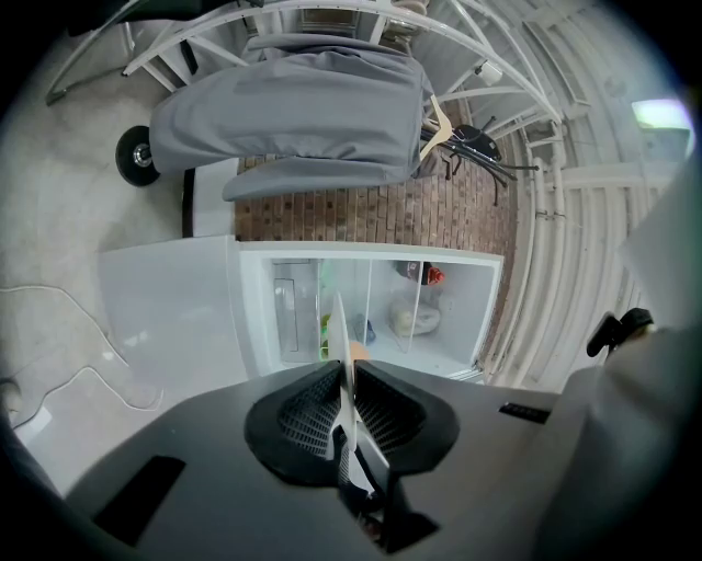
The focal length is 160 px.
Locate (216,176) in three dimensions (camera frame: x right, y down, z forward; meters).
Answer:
(-0.475, -0.358, 0.440)

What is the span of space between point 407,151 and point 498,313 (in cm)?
68.1

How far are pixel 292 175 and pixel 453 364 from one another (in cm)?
90.8

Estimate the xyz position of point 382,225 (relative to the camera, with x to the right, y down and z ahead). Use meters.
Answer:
(0.198, -0.320, 0.981)

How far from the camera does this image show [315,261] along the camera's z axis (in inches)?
19.47

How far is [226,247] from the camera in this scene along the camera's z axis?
282 mm

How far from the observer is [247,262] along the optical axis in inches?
14.10

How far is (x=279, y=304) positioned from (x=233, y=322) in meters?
0.199

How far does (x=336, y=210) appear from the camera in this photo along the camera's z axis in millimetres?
928

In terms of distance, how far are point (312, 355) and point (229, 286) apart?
38.9cm

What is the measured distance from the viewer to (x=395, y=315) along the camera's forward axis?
32.45 inches

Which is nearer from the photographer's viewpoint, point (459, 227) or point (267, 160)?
point (267, 160)

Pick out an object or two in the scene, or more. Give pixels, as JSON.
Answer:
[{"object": "plate", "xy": [340, 340]}, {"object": "egg", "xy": [361, 351]}]

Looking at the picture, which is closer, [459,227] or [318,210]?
[318,210]

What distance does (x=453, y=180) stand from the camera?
973mm

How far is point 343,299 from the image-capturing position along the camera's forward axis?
0.867 m

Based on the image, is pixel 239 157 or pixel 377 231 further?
pixel 377 231

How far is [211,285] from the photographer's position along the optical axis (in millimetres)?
285
